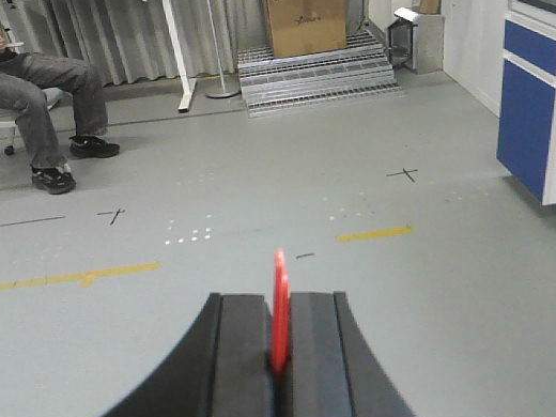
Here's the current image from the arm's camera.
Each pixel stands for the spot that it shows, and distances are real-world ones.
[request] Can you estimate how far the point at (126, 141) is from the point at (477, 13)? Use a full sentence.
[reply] The straight-line distance between the point at (477, 13) and the point at (126, 141) is 205 cm.
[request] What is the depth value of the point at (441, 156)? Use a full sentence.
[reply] Seen from the camera, the point at (441, 156) lies at a depth of 240 cm.
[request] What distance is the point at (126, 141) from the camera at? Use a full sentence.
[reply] Judging by eye, the point at (126, 141) is 304 cm from the camera.
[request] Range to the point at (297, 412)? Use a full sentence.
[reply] In camera coordinates, the point at (297, 412) has a depth of 8 cm.
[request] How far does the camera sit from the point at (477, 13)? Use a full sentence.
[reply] The point at (477, 13) appears at a camera distance of 278 cm.
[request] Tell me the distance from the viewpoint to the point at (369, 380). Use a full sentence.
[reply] The camera is separated from the point at (369, 380) by 9 cm.
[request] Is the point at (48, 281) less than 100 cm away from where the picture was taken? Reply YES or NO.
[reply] NO
